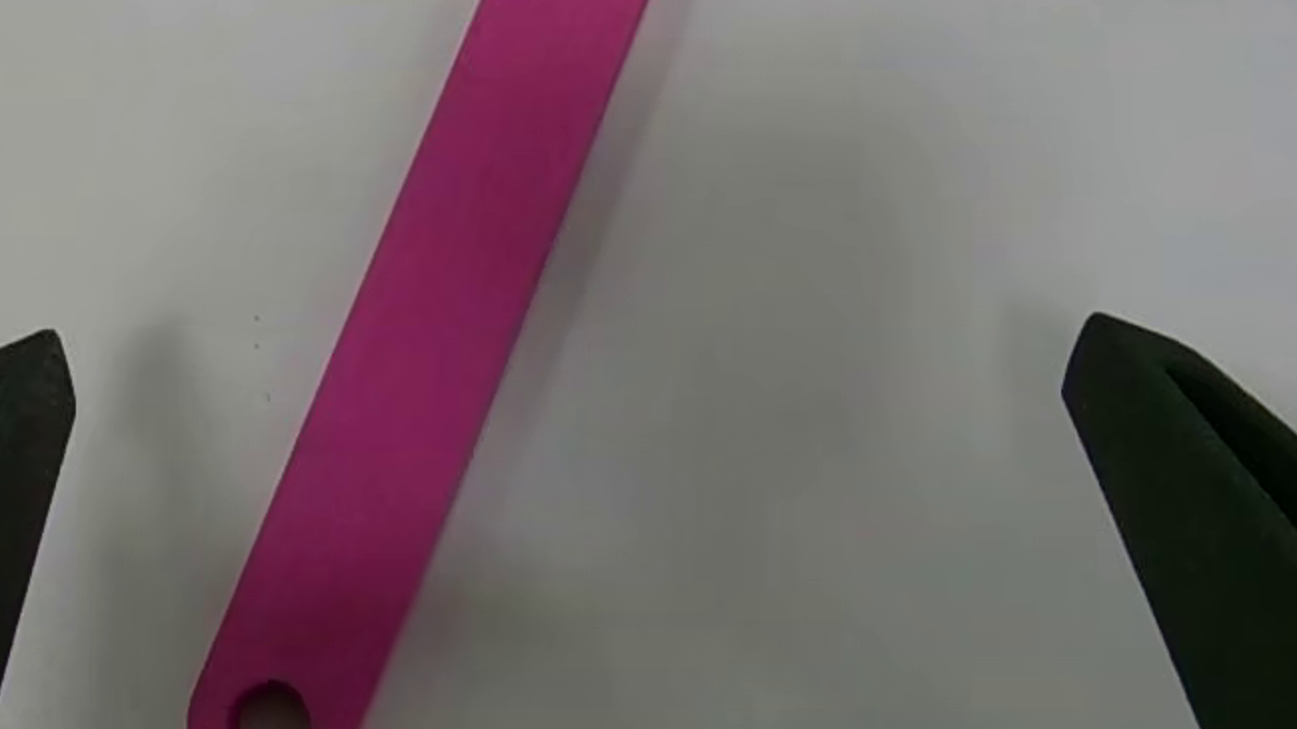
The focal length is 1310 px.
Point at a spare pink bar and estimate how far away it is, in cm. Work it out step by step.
Location: (444, 286)
Edge pixels: (373, 259), (524, 321)
Apparent span = √((524 − 373)² + (321 − 259)²) = 163 px
Real span ≈ 1.9 cm
Depth = focal length × real span / apparent span = 1310 × 1.9 / 163 = 15.3 cm
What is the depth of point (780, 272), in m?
0.155
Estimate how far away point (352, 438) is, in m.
0.144
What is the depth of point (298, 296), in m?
0.156
